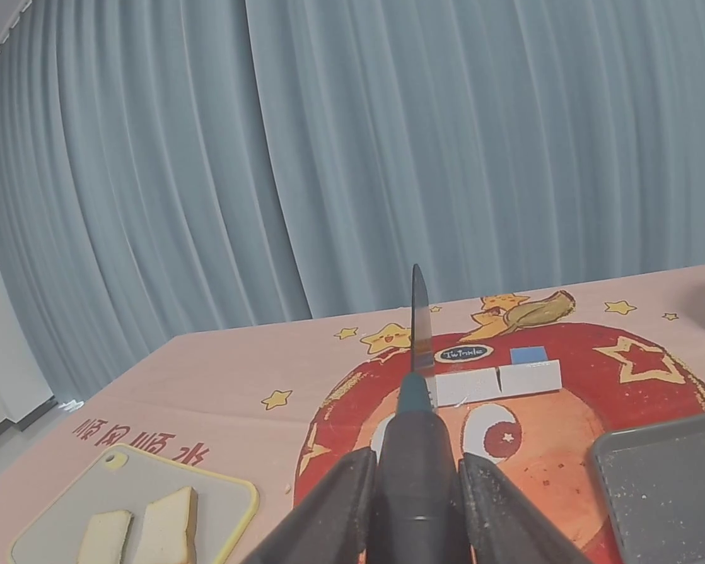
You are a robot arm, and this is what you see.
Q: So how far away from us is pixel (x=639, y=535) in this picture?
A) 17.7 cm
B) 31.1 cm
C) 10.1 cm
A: C) 10.1 cm
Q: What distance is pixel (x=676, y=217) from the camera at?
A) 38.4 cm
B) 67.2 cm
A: B) 67.2 cm
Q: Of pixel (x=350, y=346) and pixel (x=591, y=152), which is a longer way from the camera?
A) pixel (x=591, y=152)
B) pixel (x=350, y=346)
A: A) pixel (x=591, y=152)
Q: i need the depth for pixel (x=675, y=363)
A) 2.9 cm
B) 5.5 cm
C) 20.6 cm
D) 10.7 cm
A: C) 20.6 cm
